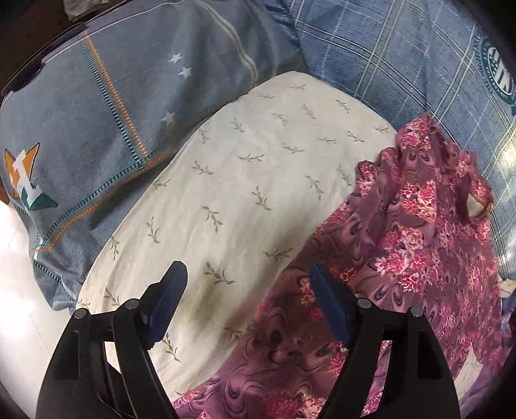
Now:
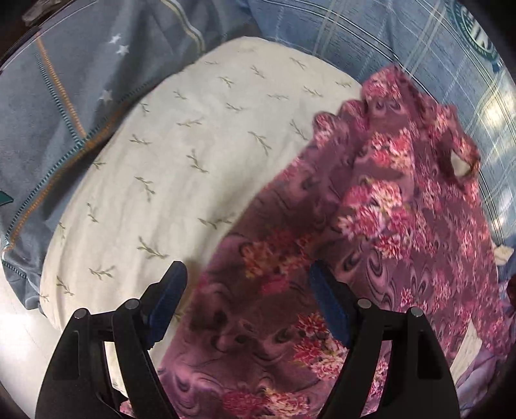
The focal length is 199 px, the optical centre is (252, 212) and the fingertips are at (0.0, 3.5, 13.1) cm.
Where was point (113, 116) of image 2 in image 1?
[173, 138]
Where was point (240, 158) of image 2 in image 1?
[297, 199]
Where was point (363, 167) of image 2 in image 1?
[395, 213]
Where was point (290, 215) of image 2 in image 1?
[339, 255]
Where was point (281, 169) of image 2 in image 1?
[331, 213]
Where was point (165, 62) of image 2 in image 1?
[223, 89]
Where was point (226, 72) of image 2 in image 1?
[279, 108]
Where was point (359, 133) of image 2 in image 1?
[393, 181]
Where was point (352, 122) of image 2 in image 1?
[388, 171]
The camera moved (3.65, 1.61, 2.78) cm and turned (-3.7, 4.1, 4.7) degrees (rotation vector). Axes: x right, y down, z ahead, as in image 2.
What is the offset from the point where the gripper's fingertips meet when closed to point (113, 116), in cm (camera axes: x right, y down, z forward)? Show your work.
In image 1: (173, 138)
Lens distortion: too large to triangulate
Depth by eye: about 15.0 cm
Right of the camera: about -14.3 cm
Down from the camera: about -10.0 cm
Offset = (right, down, depth) - fingertips = (-14.3, -10.0, 15.0) - (0.0, 3.5, 13.1) = (-14.3, -13.5, 1.9) cm
If I closed now, would that point be between the fingertips? no
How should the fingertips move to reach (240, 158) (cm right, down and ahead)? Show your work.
In image 1: (297, 199)
Lens distortion: small
Corrected for the turn = (297, 199) rotated by (3.7, -4.1, -4.7) degrees = (281, 183)
Disparity in x = 281 - 240 = 41 px
Pixels from centre = 281 - 252 = 29 px
Depth = (focal length * move right - pixels from centre * move ahead) / disparity = (199 * 3.65 - 29 * 2.78) / 41 = (726.35 - 80.62) / 41 = 645.73 / 41 = 15.7 cm
Right of the camera = (x - centre x) * depth / focal length = (240 - 252) * 15.7 / 199 = -0.9 cm
Down from the camera = (y - centre y) * depth / focal length = (158 - 212) * 15.7 / 199 = -4.3 cm
Offset = (right, down, depth) - fingertips = (-0.9, -4.3, 15.7) - (0.0, 3.5, 13.1) = (-0.9, -7.8, 2.6) cm
If I closed now, would that point be between the fingertips? no
